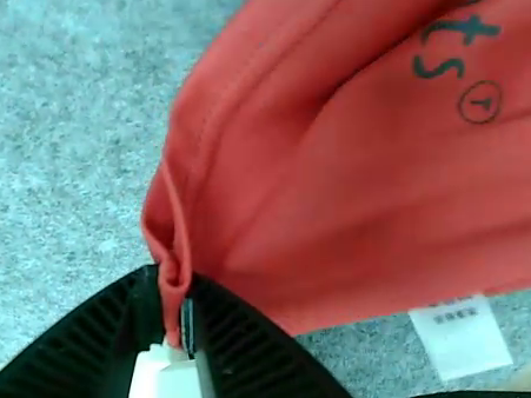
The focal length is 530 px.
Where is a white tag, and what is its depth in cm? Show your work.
Location: (459, 335)
Endpoints: (424, 347), (498, 327)
Size in the image = sqrt((498 - 424)^2 + (347 - 327)^2) = 77 px
Real size ≈ 3.2 cm
Depth = focal length * real size / size in the image = 530 * 3.2 / 77 = 22.0 cm
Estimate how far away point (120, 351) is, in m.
0.10
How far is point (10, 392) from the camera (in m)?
0.09
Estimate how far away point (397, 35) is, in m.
0.14
